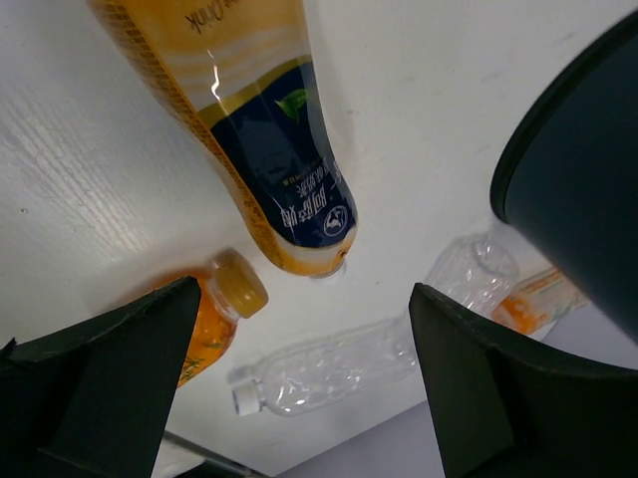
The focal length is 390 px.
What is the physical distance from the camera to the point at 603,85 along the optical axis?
258 mm

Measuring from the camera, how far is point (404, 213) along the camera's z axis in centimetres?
32.2

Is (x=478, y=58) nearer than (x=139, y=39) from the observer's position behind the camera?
No

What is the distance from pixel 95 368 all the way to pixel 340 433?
789mm

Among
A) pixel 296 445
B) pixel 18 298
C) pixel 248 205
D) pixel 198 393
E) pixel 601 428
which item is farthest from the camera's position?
pixel 296 445

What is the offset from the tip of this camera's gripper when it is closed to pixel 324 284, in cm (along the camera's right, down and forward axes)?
(1.1, 2.1, 20.3)

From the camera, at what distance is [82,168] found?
19.0 centimetres

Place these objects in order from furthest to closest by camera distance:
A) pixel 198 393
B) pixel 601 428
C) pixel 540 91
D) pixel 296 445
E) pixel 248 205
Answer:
pixel 296 445, pixel 198 393, pixel 540 91, pixel 248 205, pixel 601 428

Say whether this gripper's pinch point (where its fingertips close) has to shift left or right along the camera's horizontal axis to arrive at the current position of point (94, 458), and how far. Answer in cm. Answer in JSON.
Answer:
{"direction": "left", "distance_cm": 4.2}

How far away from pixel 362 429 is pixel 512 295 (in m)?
0.471

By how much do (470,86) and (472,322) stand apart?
7.93 inches

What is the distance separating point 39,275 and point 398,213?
24.9 cm

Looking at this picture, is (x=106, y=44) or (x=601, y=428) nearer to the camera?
(x=601, y=428)

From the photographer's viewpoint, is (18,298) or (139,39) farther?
(18,298)

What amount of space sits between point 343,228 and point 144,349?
0.128m

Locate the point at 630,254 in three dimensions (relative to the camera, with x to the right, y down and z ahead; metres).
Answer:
(0.199, 0.008, 0.248)

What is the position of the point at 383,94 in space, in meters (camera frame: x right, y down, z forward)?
(0.038, -0.087, 0.228)

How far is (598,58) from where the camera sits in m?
0.263

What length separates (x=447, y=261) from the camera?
407 mm

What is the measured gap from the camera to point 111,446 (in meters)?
0.089

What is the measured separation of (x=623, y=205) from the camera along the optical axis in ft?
0.808

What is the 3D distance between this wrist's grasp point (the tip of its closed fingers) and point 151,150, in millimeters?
112

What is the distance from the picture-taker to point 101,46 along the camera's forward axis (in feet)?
0.514

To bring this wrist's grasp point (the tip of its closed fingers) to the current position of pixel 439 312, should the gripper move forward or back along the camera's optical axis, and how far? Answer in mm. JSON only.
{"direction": "back", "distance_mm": 36}

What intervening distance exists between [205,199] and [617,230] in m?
0.263

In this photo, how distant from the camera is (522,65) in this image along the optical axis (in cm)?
25.5

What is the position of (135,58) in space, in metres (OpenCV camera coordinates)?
(-0.057, -0.057, 0.120)
